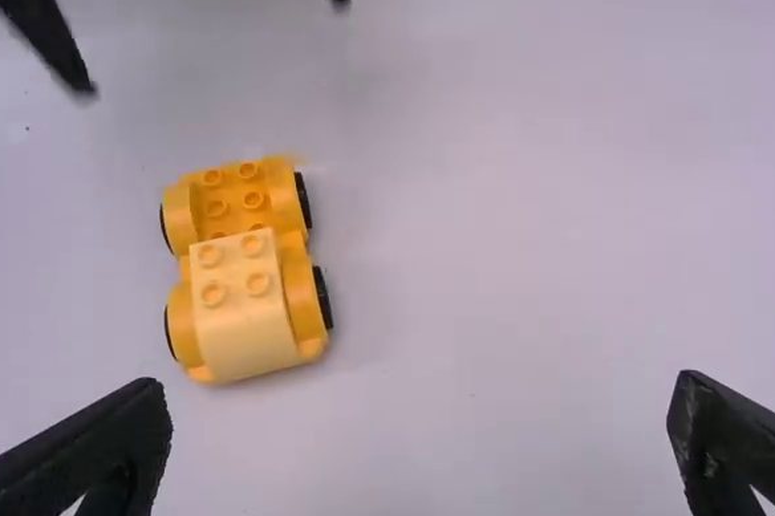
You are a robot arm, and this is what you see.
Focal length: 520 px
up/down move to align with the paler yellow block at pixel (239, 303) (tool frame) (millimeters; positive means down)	39
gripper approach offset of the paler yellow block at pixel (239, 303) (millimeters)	85
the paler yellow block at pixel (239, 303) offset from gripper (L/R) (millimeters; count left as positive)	64
